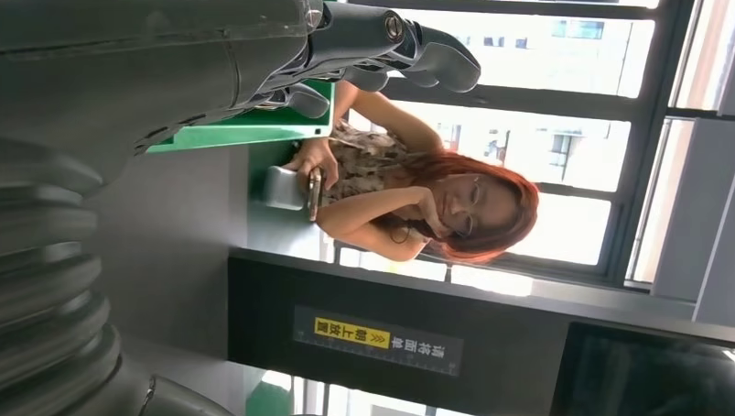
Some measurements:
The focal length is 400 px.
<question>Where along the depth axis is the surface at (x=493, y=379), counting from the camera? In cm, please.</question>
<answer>The depth is 36.6 cm.</answer>
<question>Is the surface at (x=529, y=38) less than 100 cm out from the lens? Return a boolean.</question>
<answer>False</answer>
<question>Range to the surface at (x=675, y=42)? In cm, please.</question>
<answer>About 156.9 cm.</answer>
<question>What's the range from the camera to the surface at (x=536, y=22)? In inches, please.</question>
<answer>I'd estimate 67.7 in.</answer>
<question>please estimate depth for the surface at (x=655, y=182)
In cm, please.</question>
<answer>About 168.9 cm.</answer>
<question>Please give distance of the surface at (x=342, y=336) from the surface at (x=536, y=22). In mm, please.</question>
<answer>Straight line: 1808 mm.</answer>
